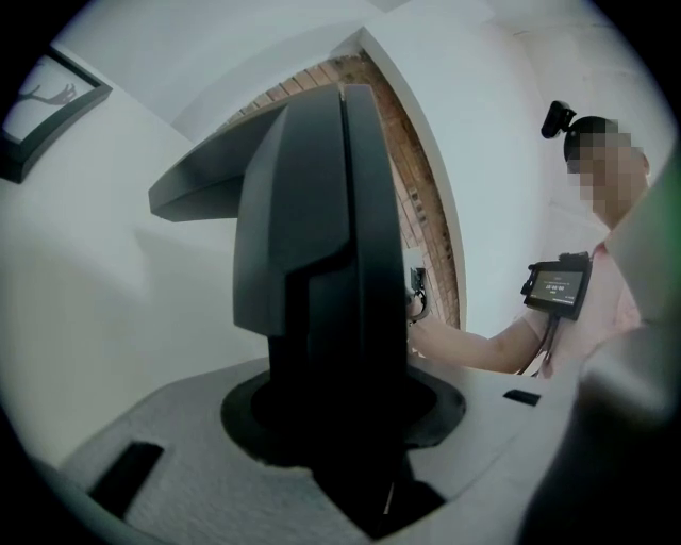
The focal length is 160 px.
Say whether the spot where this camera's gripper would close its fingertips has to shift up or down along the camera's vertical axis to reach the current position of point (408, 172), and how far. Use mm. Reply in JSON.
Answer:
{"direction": "up", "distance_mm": 516}

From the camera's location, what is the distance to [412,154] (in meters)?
0.62

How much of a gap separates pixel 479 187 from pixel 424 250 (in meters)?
0.47

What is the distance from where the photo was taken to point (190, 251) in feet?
1.02

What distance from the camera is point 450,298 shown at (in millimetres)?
1188

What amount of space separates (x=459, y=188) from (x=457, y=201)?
62 millimetres

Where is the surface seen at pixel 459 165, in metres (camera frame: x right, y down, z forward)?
(0.535, -0.473, 0.546)

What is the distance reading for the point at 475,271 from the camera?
935mm

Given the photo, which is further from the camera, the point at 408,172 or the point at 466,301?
the point at 466,301

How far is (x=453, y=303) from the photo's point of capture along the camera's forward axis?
4.072 ft

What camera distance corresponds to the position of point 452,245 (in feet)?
2.86

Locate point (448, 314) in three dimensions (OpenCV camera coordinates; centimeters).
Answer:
(100.8, 41.2, 130.2)

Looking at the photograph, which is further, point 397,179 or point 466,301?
point 466,301

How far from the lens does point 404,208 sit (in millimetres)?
737

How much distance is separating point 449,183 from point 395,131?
0.34m

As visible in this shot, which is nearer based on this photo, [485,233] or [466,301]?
[485,233]

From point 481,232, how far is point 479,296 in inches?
26.20

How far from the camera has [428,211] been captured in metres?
0.77

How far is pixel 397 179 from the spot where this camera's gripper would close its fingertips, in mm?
774

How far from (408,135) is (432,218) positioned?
0.45 m

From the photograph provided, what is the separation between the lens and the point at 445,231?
2.818ft

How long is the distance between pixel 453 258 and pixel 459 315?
814 mm

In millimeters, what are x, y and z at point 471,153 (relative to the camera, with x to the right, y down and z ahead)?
(618, -549, 524)

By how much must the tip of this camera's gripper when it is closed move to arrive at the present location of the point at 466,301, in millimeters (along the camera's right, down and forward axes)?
(1014, 200, 981)
